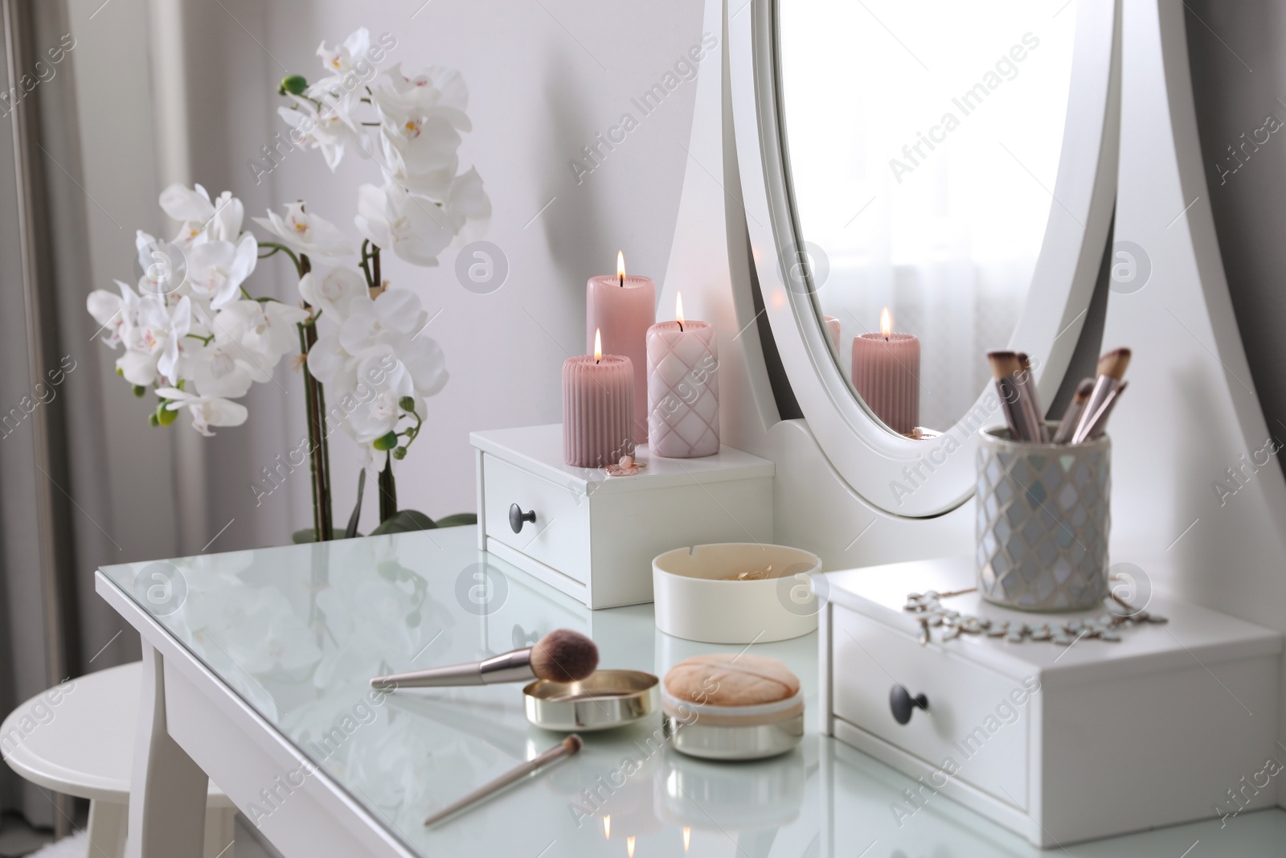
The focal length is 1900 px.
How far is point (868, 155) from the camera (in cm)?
139.0
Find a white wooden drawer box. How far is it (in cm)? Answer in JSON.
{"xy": [611, 511], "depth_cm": 146.9}
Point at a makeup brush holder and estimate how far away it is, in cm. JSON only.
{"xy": [1043, 521], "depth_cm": 111.4}
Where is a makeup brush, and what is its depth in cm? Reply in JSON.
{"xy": [509, 665], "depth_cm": 123.6}
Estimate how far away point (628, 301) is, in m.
1.630
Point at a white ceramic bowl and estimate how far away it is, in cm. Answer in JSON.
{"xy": [736, 600], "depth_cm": 135.2}
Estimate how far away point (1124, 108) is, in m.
1.153
